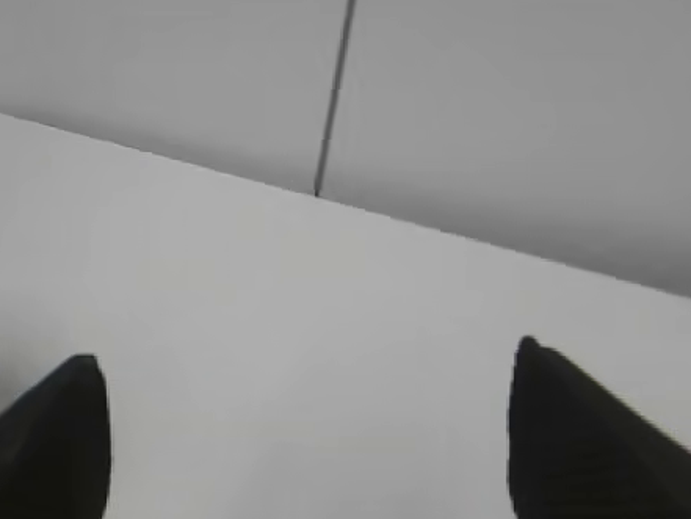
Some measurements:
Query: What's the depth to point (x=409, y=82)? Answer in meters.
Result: Approximately 0.548 meters
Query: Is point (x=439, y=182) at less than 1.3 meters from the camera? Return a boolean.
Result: True
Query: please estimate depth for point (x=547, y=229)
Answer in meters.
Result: Approximately 0.610 meters
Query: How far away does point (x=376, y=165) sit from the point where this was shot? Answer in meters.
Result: Approximately 0.593 meters
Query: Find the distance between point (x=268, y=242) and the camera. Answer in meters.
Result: Approximately 0.524 meters
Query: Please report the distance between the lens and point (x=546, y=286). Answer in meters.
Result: Approximately 0.544 meters
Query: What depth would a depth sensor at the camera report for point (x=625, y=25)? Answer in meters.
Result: Approximately 0.509 meters
